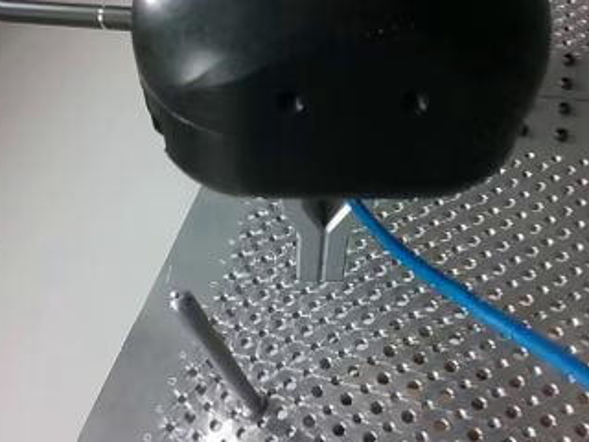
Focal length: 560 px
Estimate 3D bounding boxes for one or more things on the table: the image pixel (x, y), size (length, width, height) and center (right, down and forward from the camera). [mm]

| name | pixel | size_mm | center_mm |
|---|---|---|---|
| metal rod | [184, 304] | [14, 13, 155] | [-36, 82, 310] |

